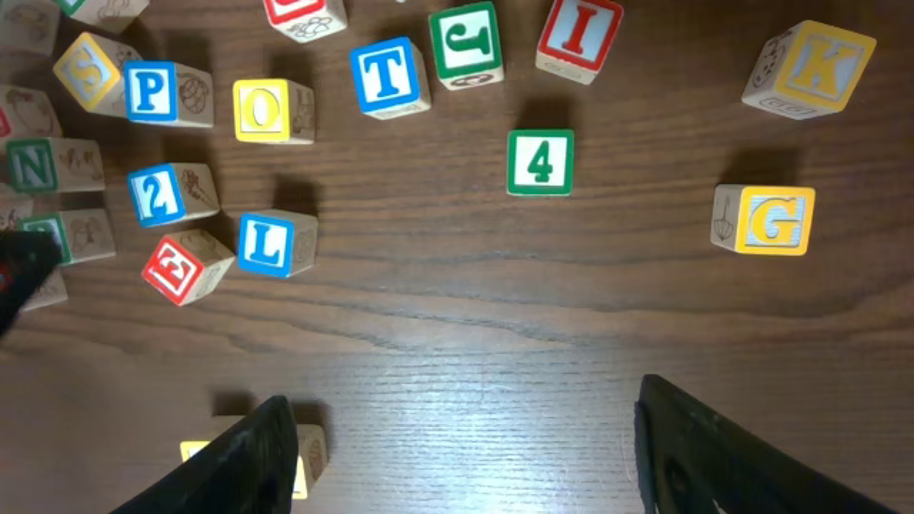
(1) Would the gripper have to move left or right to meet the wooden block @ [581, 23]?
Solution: Right
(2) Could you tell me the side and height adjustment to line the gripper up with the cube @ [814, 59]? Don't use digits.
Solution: Right: six inches; up: three inches
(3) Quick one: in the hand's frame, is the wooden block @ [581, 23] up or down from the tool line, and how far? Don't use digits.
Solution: Up: three inches
